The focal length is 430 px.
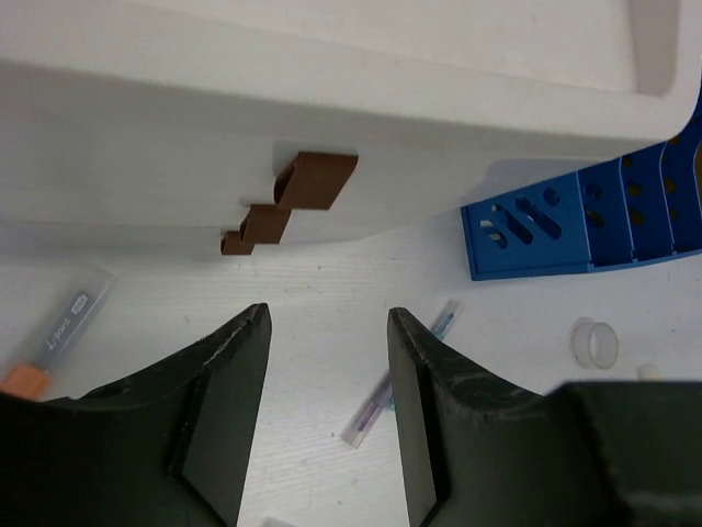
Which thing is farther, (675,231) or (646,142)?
(675,231)

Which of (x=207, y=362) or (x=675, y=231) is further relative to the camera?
(x=675, y=231)

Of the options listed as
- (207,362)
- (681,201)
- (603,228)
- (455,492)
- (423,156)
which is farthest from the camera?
(681,201)

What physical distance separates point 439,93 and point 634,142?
0.281 feet

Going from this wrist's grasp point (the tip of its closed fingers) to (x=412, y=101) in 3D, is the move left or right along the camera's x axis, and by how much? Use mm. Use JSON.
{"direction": "right", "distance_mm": 23}

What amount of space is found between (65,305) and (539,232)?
352 mm

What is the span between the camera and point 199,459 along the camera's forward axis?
3.24 inches

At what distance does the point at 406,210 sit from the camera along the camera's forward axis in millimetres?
246

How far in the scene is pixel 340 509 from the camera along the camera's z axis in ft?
1.147

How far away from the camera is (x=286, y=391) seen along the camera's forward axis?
34.1cm

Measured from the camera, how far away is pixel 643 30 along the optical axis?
15.9cm

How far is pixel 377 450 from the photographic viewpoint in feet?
1.206

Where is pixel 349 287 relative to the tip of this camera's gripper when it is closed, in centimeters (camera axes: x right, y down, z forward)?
(1.1, 0.0, 22.2)

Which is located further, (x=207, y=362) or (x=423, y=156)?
(x=423, y=156)

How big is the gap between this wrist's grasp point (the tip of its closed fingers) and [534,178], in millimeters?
116

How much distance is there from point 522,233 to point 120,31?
0.342 meters

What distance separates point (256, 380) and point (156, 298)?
0.681ft

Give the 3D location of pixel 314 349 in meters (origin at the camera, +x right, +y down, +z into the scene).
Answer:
(-0.023, 0.067, 0.354)

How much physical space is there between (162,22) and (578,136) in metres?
0.124

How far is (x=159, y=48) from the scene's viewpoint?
0.086m

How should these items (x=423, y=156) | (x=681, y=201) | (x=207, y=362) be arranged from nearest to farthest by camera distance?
(x=207, y=362) → (x=423, y=156) → (x=681, y=201)

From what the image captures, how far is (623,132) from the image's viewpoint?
143 mm

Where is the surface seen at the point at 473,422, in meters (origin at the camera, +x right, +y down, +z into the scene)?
(0.016, 0.019, 0.052)

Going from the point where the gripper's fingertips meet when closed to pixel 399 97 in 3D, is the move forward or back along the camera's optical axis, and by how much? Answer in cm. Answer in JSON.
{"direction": "back", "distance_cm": 4.1}

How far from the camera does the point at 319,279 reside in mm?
361

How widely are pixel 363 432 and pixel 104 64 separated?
33.6cm

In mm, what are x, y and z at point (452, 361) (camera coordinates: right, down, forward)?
(24, 20, 94)
